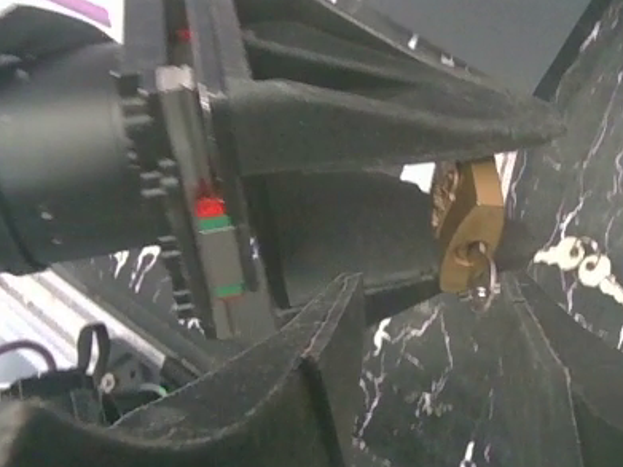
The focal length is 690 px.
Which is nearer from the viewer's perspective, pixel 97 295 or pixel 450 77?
pixel 450 77

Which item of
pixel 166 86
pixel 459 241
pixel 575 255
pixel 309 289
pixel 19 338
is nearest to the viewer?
pixel 166 86

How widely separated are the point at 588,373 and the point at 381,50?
0.12m

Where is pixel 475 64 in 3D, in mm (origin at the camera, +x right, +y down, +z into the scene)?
(108, -112, 440)

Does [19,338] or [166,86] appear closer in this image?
[166,86]

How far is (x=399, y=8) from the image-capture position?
1.590 feet

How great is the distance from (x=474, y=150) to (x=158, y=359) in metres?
0.53

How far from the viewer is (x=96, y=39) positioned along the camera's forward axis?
0.19 meters

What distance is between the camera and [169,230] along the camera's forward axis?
0.582ft

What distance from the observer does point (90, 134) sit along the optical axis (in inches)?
6.88

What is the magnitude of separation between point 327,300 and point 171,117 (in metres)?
0.05

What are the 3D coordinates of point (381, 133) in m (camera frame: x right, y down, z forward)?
(0.016, -0.022, 0.152)

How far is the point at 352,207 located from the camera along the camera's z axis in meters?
0.21

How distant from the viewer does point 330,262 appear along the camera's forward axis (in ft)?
0.64

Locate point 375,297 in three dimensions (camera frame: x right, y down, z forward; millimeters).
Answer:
(18, 17, 190)

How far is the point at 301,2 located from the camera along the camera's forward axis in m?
0.19

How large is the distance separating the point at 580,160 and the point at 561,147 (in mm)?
16

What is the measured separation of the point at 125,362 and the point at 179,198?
21.13 inches

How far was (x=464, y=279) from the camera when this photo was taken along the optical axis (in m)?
0.18

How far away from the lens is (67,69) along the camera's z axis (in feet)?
0.59

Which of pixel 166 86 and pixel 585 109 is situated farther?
pixel 585 109

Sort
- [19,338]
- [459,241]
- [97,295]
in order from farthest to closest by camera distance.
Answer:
[19,338] > [97,295] > [459,241]

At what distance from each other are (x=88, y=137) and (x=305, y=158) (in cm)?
5.6
